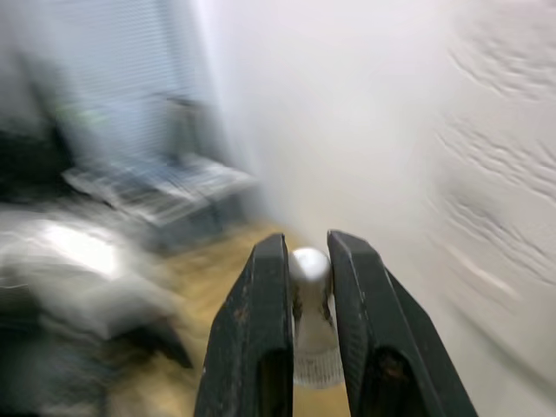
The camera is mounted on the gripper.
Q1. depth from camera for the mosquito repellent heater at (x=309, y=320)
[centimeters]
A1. ~9.4 cm

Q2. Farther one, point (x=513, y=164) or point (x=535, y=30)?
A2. Point (x=513, y=164)

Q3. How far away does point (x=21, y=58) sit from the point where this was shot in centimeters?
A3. ~83.9 cm

